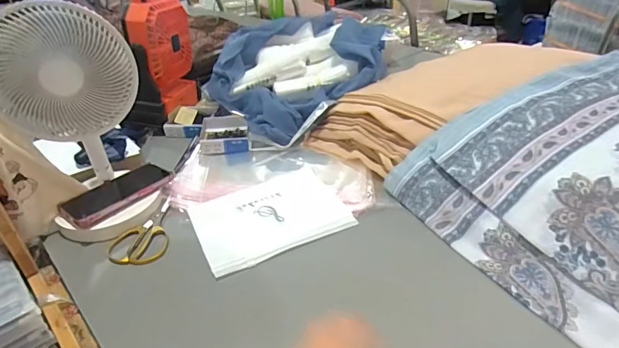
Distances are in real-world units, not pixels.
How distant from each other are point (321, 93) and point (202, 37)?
0.60 meters

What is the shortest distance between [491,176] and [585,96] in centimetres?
27.1

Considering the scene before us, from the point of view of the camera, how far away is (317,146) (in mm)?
817

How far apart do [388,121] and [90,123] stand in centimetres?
50.4

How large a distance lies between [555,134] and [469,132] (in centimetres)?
12.4

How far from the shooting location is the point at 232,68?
0.96 m

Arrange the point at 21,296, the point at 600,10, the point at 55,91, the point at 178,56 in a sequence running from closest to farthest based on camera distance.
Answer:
the point at 21,296 → the point at 55,91 → the point at 178,56 → the point at 600,10

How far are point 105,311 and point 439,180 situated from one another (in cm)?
50.5

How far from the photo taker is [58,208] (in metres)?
0.64

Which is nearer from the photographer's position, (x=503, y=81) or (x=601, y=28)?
(x=503, y=81)

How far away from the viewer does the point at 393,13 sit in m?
1.85

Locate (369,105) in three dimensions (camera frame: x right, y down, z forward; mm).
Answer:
(114, -130, 770)

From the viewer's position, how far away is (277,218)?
0.64 meters

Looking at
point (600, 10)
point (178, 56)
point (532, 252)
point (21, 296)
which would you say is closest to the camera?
point (21, 296)

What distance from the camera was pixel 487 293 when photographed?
49.6cm

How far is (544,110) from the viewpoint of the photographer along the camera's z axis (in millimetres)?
665

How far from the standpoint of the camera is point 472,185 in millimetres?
595

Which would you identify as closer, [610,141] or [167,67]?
[610,141]

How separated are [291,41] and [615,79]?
70.1 centimetres

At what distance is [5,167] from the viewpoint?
1.825ft

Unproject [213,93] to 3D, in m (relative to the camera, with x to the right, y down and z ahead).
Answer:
(-0.216, -0.181, 0.909)

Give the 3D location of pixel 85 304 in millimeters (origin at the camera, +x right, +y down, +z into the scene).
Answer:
(-292, 170, 526)

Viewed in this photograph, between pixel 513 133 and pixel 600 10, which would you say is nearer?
pixel 513 133
